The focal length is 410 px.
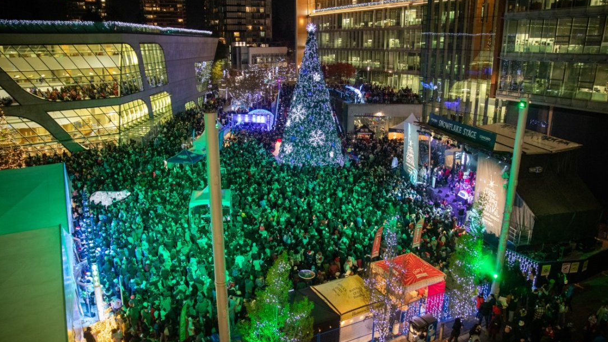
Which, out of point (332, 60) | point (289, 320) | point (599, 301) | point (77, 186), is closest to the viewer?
point (289, 320)

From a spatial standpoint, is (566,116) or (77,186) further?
(566,116)

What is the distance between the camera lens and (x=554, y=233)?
12.1m

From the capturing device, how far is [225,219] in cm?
1398

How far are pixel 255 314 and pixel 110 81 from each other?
25162mm

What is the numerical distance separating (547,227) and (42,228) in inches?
491

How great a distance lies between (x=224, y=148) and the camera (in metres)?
22.6

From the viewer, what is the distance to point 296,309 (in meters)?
7.54

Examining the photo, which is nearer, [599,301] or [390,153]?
[599,301]

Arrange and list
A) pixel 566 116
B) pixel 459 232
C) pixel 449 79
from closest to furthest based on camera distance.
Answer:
pixel 459 232 < pixel 566 116 < pixel 449 79

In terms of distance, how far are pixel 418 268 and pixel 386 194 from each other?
258 inches

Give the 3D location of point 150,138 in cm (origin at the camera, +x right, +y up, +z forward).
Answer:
(-1059, 225, 2826)

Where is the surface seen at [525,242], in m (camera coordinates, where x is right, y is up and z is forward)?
(6.51, -2.12, 12.03)

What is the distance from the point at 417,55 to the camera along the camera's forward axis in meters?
42.7

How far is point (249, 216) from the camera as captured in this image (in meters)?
13.9

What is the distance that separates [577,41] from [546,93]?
262 cm

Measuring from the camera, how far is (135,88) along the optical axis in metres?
30.2

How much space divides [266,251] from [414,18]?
127 ft

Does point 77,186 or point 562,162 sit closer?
point 562,162

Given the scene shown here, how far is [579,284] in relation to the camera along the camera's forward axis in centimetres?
1172

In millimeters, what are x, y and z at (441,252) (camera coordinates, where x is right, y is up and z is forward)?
(3929, -2330, 11691)

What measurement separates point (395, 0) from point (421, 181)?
107 feet

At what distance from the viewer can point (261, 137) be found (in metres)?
26.0
